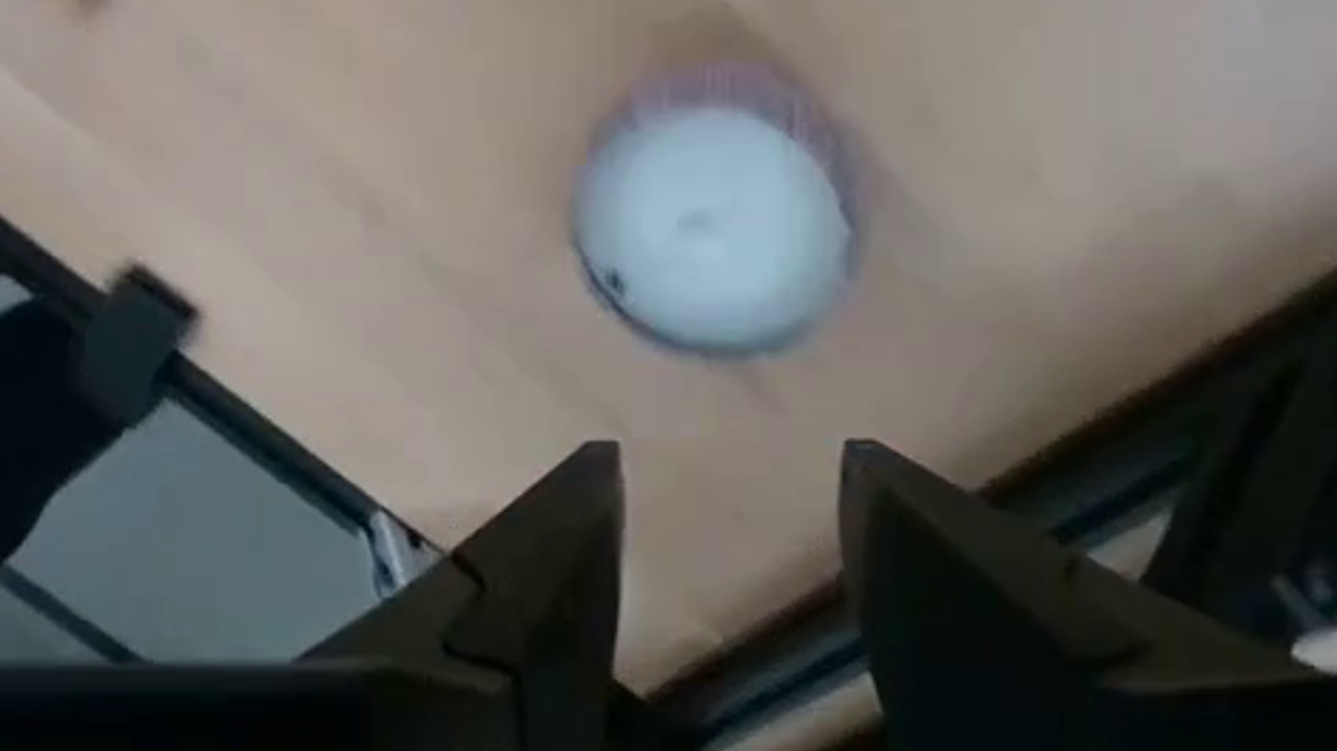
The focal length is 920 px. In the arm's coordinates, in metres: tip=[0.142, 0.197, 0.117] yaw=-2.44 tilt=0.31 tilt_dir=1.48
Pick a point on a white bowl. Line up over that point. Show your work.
White bowl: at (715, 226)
Going straight down, the gripper lands at: (790, 170)
Offset right in the image ≈ -0.014 m
Offset up in the image ≈ -0.013 m
Image right, in the arm's axes = (cos(yaw), sin(yaw)) = (cos(-2.44), sin(-2.44)) = (-0.764, -0.645)
Image up, in the arm's axes = (-sin(yaw), cos(yaw)) = (0.645, -0.764)
Move = offset right × image right + offset up × image up = -0.014 × (-0.764, -0.645) + (-0.013) × (0.645, -0.764) = (0.002, 0.019) m
Target = tip + move = (0.142, 0.197) + (0.002, 0.019) = (0.144, 0.216) m
Distance to move = √(0.002² + 0.019²) = 0.019 m
Lined up to begin with (within 0.02 m)? 0.019 < 0.02, so yes
